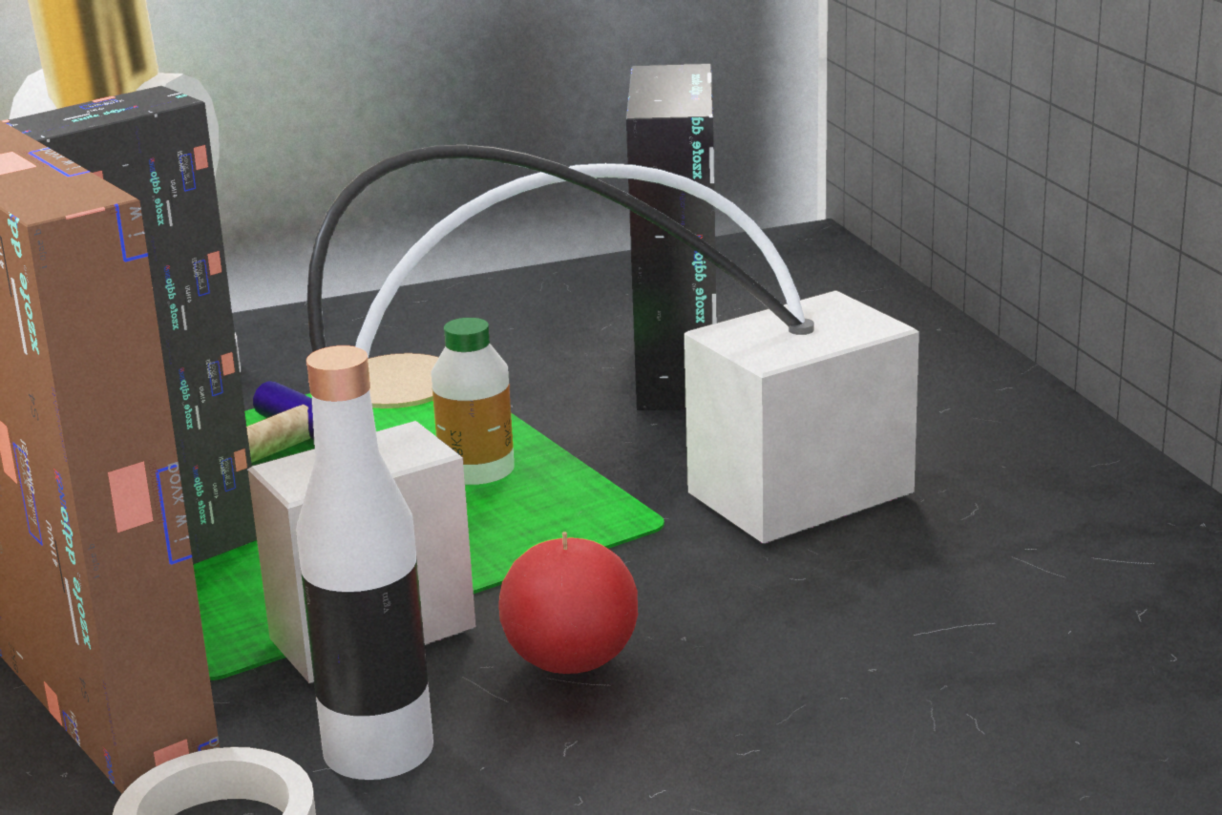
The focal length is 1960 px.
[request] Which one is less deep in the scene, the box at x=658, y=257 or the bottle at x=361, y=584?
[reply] The bottle is nearer.
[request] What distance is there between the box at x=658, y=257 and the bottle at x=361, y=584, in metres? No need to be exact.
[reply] My estimate is 0.48 metres.
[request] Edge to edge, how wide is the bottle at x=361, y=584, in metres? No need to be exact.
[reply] I'd say 0.06 metres.
